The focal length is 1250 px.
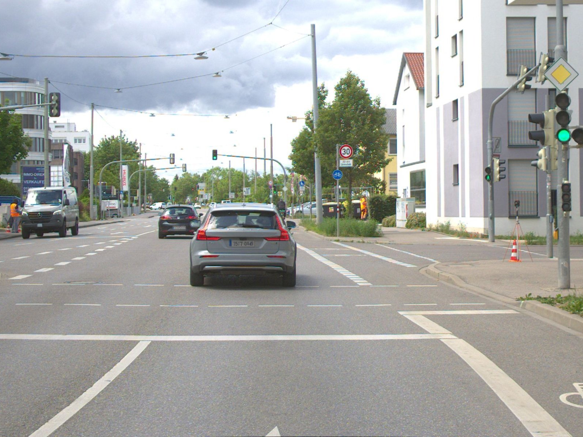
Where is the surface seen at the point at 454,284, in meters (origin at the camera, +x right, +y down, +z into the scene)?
(3.08, 1.25, 23.55)

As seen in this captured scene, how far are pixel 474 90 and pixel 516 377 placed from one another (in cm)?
4367

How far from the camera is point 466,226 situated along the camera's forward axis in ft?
183

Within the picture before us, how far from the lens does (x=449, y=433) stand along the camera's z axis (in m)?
8.45

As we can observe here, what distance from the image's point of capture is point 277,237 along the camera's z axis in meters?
20.6

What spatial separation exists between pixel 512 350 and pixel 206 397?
13.8 feet

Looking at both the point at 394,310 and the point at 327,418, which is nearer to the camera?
the point at 327,418

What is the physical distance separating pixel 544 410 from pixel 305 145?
68.3 m

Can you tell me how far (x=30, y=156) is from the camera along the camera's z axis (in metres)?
72.4

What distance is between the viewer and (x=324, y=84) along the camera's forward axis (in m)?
67.7

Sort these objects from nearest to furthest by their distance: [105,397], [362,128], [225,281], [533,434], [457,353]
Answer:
1. [533,434]
2. [105,397]
3. [457,353]
4. [225,281]
5. [362,128]

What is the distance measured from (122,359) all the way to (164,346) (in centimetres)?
125

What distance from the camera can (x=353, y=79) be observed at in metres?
57.4

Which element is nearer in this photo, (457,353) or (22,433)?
(22,433)

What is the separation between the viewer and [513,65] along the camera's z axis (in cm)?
5012

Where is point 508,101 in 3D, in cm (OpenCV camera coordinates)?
(784, -419, 4494)

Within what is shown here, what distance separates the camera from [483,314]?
56.7 ft

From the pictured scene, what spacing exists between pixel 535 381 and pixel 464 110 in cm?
4589

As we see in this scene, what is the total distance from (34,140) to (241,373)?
6249 centimetres

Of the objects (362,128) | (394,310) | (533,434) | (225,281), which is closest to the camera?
(533,434)

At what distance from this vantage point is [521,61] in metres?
50.4

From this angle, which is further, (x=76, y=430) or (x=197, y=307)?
(x=197, y=307)

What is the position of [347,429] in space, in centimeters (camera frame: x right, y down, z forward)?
(38, 143, 852)
